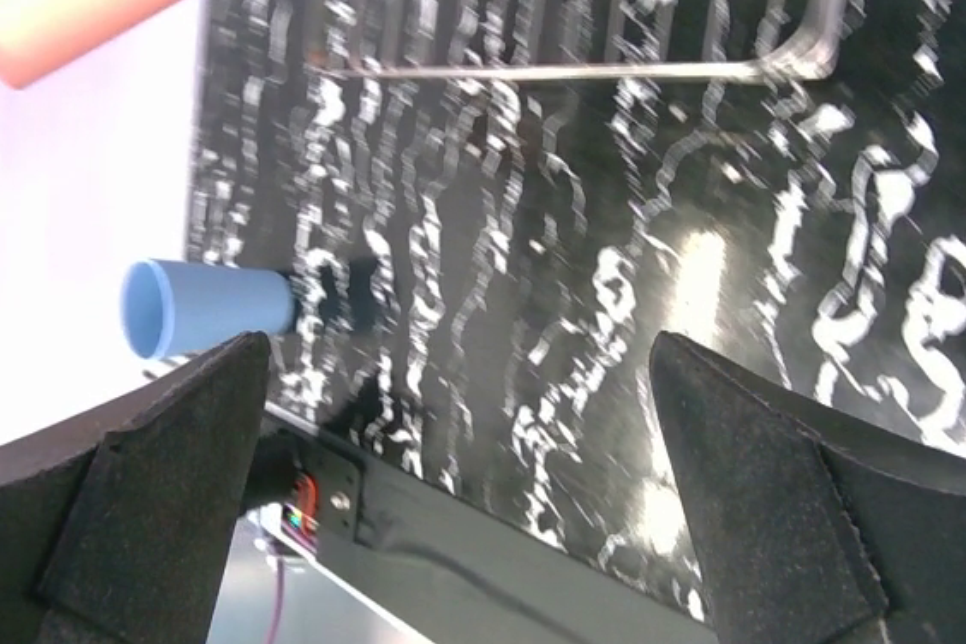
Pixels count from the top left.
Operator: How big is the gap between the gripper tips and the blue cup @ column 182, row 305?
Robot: 0.447 metres
